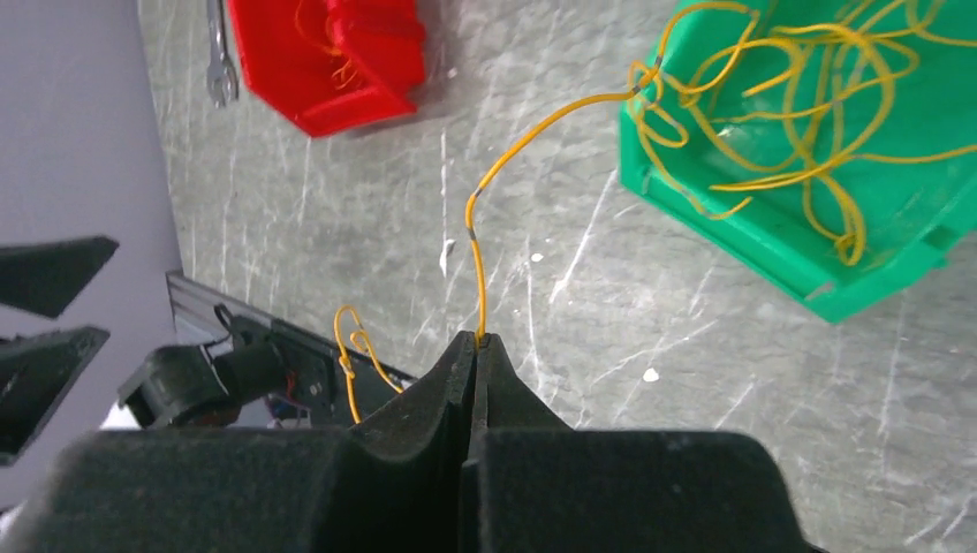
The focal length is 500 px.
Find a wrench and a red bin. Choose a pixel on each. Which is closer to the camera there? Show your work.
Wrench: pixel (221, 75), depth ~ 52.0 cm
Red bin: pixel (347, 33), depth ~ 29.7 cm
Compare the depths: 29.7 < 52.0
Closer: red bin
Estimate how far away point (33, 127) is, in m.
0.586
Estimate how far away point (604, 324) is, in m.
0.325
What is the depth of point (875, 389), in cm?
24.4
